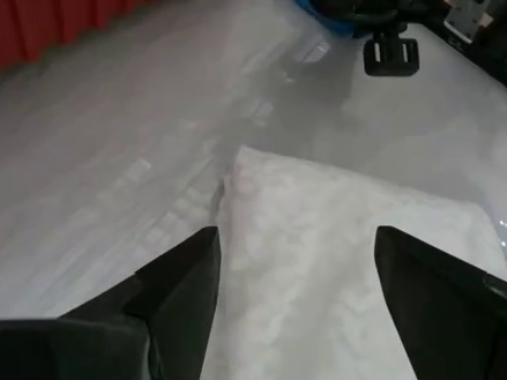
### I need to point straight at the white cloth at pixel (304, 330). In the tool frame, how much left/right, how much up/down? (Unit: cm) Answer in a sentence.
The in-plane displacement from the gripper axis to the white cloth at pixel (304, 330) amounts to 1.8cm right and 13.1cm down.

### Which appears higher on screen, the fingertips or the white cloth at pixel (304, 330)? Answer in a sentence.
In the picture, the fingertips appear higher than the white cloth at pixel (304, 330).

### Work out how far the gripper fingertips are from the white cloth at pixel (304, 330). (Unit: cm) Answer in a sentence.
The separation between the fingertips and the white cloth measures 17.3cm.

